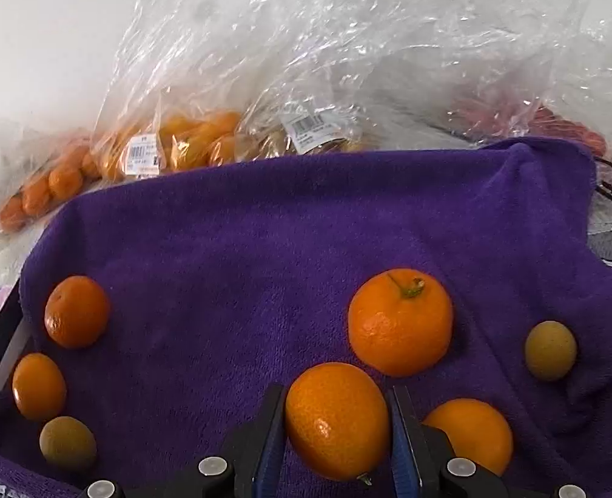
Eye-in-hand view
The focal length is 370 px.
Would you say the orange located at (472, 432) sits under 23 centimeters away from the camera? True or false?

true

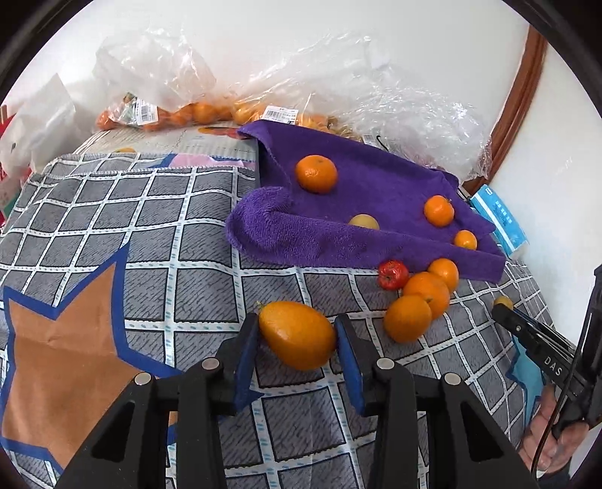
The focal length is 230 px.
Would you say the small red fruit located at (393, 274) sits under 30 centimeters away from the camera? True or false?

true

